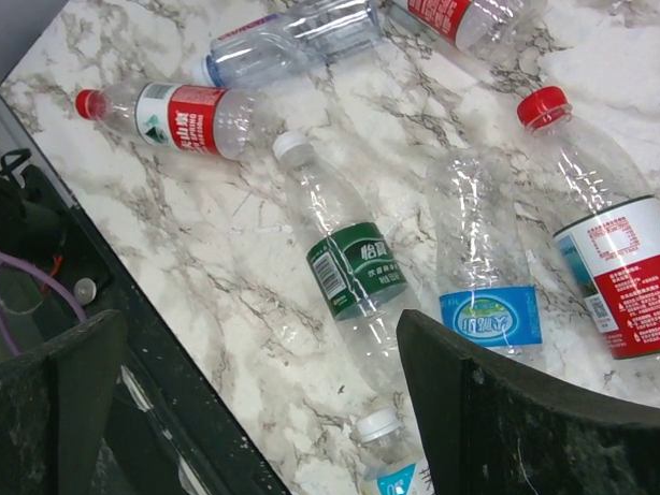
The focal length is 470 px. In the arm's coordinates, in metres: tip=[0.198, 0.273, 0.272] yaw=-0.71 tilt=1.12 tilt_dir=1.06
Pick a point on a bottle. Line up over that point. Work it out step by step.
Bottle: pixel (366, 290)
Spot straight below the gripper: (373, 340)
Gap right in the image ≈ -0.002 m
Gap up in the image ≈ 0.036 m
Image right, in the arm's axes = (cos(yaw), sin(yaw)) = (cos(-0.71), sin(-0.71)) = (0.758, -0.652)
Image up, in the arm's axes = (-sin(yaw), cos(yaw)) = (0.652, 0.758)
Move = gap right * image right + gap up * image up = -0.002 * (0.758, -0.652) + 0.036 * (0.652, 0.758) = (0.022, 0.029) m
Target = tip + move = (0.198, 0.273) + (0.022, 0.029) = (0.220, 0.302) m
Length of the move = sqrt(0.022^2 + 0.029^2) = 0.036 m
Lined up to begin with (within 0.02 m)? 0.036 >= 0.02, so no
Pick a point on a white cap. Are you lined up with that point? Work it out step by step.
White cap: pixel (375, 424)
Spot straight below the gripper: (373, 340)
Gap right in the image ≈ -0.003 m
Gap up in the image ≈ -0.059 m
Image right, in the arm's axes = (cos(yaw), sin(yaw)) = (cos(-0.71), sin(-0.71)) = (0.758, -0.652)
Image up, in the arm's axes = (-sin(yaw), cos(yaw)) = (0.652, 0.758)
Move = gap right * image right + gap up * image up = -0.003 * (0.758, -0.652) + (-0.059) * (0.652, 0.758) = (-0.041, -0.043) m
Target = tip + move = (0.198, 0.273) + (-0.041, -0.043) = (0.157, 0.230) m
Length of the move = sqrt((-0.041)^2 + (-0.043)^2) = 0.059 m
Lined up (within 0.02 m)? 0.059 >= 0.02, so no
